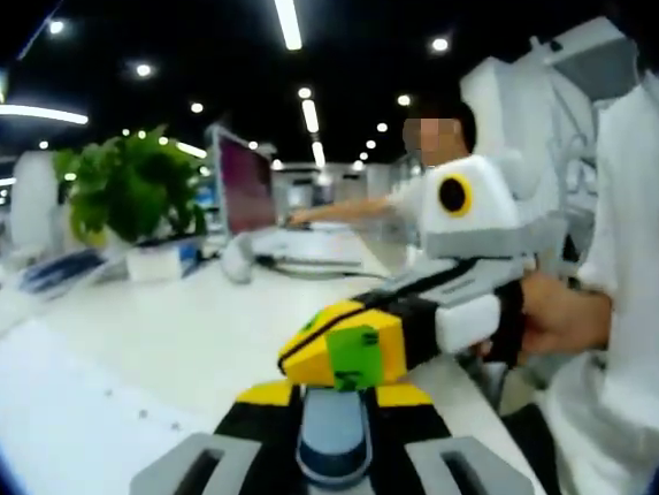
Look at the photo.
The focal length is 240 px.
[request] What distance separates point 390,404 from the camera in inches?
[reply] 3.0 inches
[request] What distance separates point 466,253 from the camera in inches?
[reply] 5.5 inches
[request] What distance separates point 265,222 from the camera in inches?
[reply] 25.4 inches
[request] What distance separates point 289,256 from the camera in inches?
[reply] 17.0 inches
